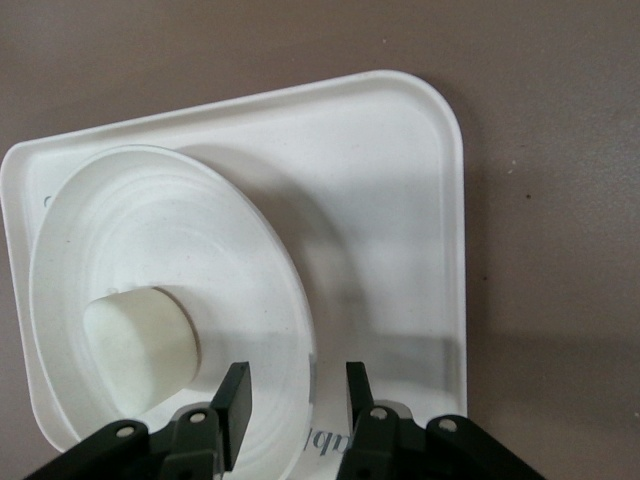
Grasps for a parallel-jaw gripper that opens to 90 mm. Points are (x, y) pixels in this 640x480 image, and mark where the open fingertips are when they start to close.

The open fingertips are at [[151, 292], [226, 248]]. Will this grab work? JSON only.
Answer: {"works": false, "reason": "finger_hits_object"}

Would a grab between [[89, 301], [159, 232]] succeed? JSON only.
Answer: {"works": false, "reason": "slips"}

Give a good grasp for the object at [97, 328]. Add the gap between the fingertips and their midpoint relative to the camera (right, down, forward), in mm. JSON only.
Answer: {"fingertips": [[122, 270], [184, 411]], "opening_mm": 88, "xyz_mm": [-96, 56, 220]}

